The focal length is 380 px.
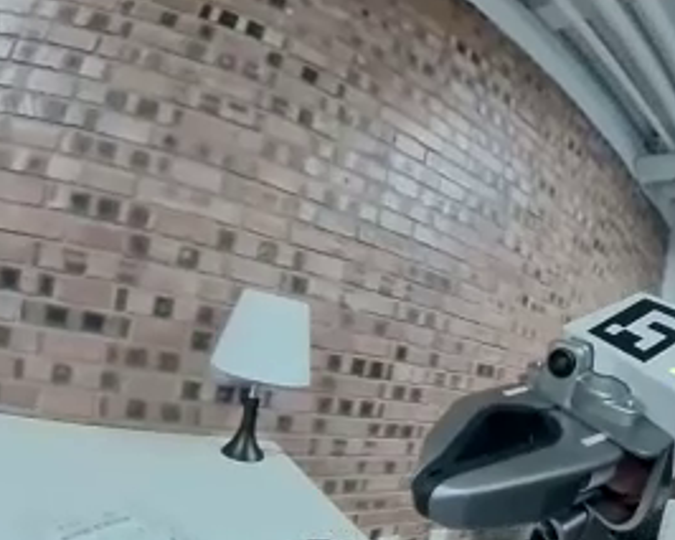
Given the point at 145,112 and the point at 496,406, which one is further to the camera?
the point at 145,112

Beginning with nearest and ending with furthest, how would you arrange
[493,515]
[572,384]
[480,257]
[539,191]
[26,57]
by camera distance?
1. [493,515]
2. [572,384]
3. [26,57]
4. [480,257]
5. [539,191]

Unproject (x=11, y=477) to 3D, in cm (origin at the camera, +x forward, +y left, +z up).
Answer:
(39.5, 48.3, -27.9)

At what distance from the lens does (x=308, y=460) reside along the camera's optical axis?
3.038 feet

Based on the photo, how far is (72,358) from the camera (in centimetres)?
67.2

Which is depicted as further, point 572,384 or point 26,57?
point 26,57

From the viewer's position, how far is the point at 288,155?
0.939 meters

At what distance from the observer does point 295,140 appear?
95.0 cm

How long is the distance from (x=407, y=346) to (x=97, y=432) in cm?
84.0

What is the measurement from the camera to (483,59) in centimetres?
132.9

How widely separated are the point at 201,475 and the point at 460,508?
0.602 metres

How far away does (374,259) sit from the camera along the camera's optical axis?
1.052m

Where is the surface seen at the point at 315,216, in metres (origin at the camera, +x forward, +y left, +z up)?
(0.969, 0.053, 0.134)

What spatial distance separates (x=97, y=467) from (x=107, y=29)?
35.63 inches

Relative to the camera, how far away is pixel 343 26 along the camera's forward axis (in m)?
1.038

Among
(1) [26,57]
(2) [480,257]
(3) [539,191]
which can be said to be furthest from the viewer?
(3) [539,191]

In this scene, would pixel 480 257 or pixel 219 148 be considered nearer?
pixel 219 148

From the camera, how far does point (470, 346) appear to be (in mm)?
1241

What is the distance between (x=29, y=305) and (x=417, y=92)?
1160mm

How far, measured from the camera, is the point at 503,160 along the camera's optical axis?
1.354 metres

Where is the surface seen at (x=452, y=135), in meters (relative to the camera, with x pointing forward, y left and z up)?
(1.227, -0.366, 0.439)

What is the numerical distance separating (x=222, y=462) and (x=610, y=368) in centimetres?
69.9

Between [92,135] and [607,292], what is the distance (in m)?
2.222
